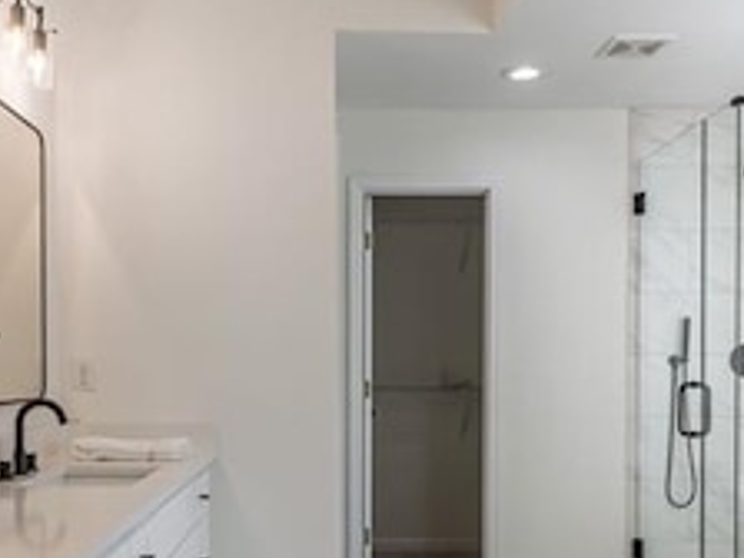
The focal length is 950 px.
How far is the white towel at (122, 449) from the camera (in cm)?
294.1
